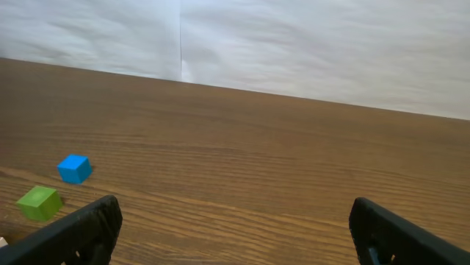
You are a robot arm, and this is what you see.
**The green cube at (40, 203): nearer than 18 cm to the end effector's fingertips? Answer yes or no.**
no

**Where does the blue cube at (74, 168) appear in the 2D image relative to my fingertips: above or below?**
The blue cube at (74, 168) appears above the fingertips in the 2D image.

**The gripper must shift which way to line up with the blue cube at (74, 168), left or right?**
Aligning the TCP with the blue cube at (74, 168) requires a shift to the left.

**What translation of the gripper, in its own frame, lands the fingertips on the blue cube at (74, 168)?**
Measured from the fingertips in the end effector's frame, the blue cube at (74, 168) lies 21.2 cm left, 11.2 cm down and 17.7 cm forward.

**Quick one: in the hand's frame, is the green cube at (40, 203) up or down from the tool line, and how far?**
The gripper's vertical error to the green cube at (40, 203), expressed in its own frame, is 11.3 cm down.

